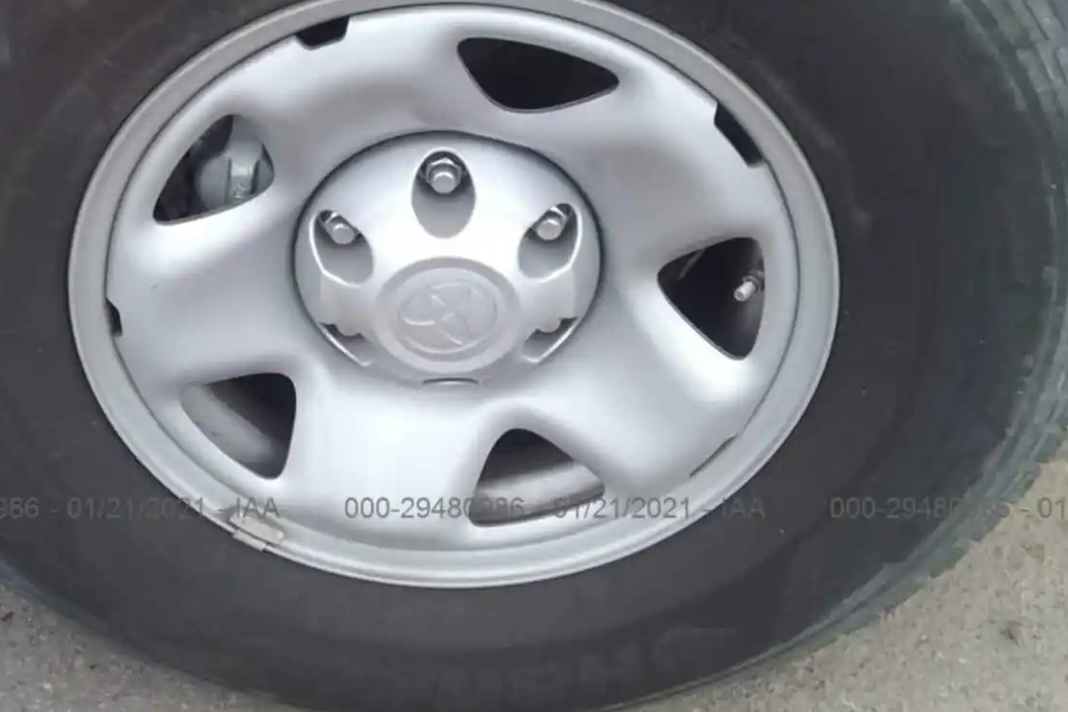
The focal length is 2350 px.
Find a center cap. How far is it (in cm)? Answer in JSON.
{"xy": [446, 256], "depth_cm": 137.8}
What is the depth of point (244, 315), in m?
1.413
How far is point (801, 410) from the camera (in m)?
1.394
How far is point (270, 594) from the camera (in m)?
1.462
